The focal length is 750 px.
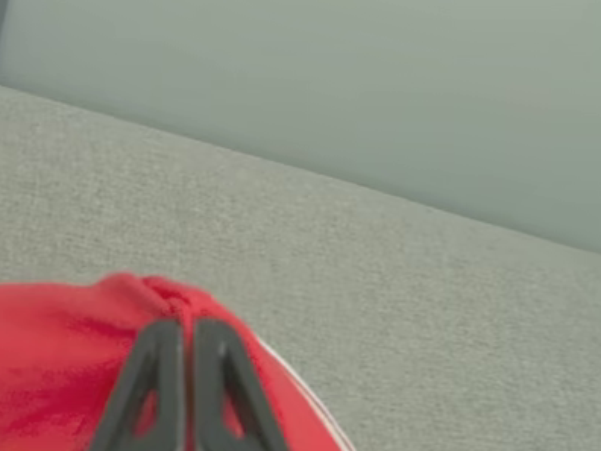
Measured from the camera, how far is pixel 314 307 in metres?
0.332

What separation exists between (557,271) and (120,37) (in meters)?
0.386

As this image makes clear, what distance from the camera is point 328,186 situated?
1.337 ft

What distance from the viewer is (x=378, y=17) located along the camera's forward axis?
2.082ft

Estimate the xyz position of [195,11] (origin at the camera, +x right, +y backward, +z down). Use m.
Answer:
(-0.085, -0.612, -0.172)

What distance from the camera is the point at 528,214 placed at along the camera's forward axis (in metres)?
0.826

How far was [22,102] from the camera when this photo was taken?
13.28 inches

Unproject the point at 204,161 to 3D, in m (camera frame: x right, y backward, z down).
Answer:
(-0.047, -0.371, -0.032)

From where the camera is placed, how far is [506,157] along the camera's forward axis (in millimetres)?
761

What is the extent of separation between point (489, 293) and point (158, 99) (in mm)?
381

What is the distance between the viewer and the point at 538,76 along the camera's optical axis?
690 millimetres

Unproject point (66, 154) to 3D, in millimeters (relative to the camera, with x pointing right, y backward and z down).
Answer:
(-104, -324, -32)

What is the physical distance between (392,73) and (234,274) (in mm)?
402

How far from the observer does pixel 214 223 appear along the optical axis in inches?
13.28

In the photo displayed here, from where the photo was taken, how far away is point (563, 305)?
16.80 inches
